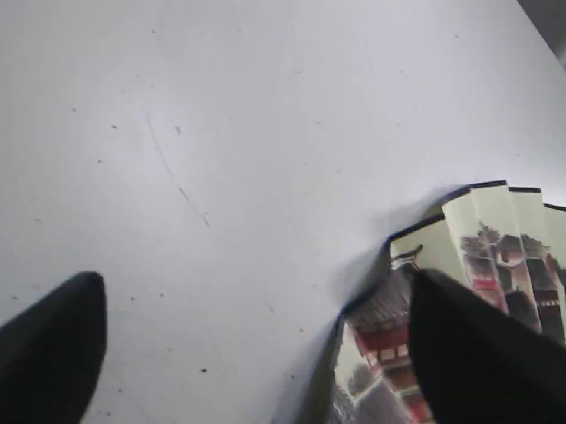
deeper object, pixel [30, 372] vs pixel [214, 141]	pixel [214, 141]
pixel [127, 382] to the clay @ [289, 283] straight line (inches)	can't see any clay
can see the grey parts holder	no
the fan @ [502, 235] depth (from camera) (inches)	15
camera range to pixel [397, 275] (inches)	11
